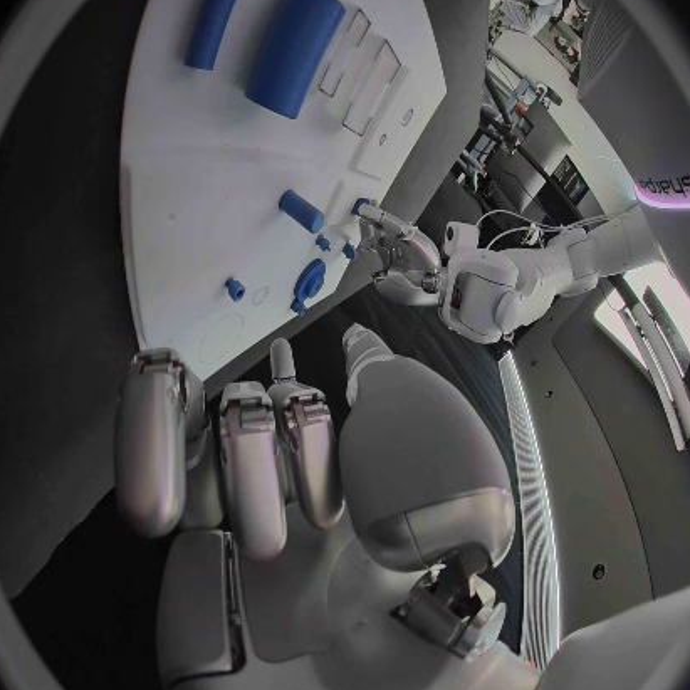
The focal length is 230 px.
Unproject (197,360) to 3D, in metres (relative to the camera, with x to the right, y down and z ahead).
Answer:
(-0.160, 0.011, 0.214)

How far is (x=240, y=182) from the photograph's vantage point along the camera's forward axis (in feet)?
0.41

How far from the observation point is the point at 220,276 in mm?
161

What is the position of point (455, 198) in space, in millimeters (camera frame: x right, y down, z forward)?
(685, -738, 1206)

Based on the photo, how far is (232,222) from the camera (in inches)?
5.47

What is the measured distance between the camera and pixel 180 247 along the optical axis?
0.371 feet

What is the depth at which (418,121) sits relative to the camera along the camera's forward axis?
0.26 m

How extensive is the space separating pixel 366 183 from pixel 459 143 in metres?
0.48

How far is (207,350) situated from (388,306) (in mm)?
1302

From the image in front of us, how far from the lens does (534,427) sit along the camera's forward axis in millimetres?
1579

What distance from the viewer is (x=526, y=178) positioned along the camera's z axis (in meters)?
1.04

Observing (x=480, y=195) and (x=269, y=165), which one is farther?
(x=480, y=195)

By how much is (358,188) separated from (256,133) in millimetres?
182

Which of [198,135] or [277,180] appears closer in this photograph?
[198,135]

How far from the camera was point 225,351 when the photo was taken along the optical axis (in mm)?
258

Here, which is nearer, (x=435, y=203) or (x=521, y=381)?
(x=435, y=203)

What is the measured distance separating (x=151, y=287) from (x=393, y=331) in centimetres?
128.6

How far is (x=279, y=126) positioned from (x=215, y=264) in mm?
93

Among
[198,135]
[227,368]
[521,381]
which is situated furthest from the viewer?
[521,381]

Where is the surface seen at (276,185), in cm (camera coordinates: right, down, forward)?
(-5.2, -9.8, 15.2)

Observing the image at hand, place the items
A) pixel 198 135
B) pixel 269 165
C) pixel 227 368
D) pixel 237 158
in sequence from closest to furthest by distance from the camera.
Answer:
pixel 198 135 < pixel 237 158 < pixel 269 165 < pixel 227 368

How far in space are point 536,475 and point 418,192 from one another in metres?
1.89

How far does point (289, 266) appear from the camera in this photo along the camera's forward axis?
266 mm
